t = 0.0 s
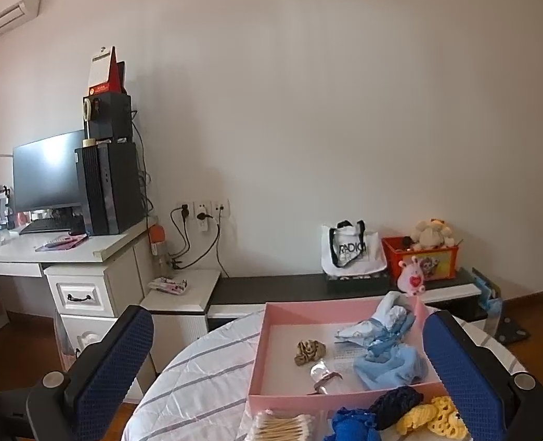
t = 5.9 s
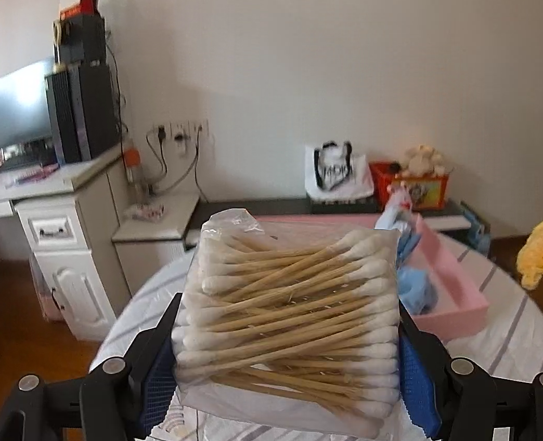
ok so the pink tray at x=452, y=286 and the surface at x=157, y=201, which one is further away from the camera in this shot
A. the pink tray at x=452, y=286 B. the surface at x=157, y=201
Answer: B.
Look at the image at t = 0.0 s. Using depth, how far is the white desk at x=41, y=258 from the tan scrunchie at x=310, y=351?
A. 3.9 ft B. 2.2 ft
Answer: A.
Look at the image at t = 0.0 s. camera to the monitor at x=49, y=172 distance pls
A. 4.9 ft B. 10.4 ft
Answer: A.
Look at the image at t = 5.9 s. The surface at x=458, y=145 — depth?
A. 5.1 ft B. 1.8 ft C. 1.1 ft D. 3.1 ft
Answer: A.
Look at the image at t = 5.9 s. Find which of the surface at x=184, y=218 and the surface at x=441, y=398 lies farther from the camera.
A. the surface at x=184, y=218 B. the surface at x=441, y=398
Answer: A.
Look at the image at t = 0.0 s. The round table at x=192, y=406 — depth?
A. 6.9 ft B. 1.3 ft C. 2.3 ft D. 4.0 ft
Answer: B.
